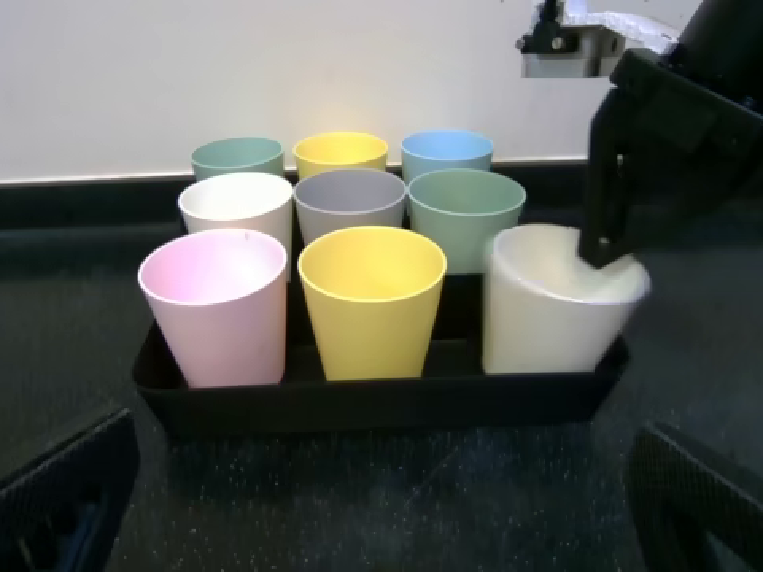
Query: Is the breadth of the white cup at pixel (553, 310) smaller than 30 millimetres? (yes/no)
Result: no
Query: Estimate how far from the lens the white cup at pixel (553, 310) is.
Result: 242 millimetres
